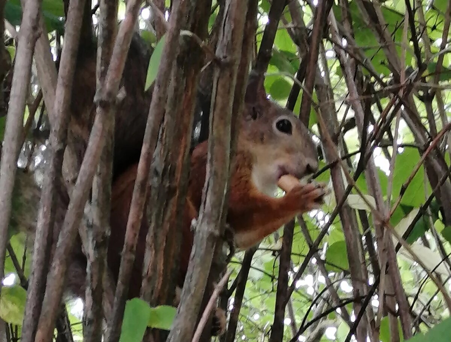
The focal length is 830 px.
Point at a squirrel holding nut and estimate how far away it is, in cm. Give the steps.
Location: (248, 182)
Endpoints: (109, 260), (309, 137)
Span in the image = √((309 − 109)² + (260 − 137)²) = 235 px
True span ≈ 14.5 cm
Depth = focal length × true span / span in the image = 830 × 14.5 / 235 = 51.2 cm
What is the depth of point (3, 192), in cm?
33.9
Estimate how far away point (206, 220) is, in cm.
32.0
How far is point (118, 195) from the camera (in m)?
0.477
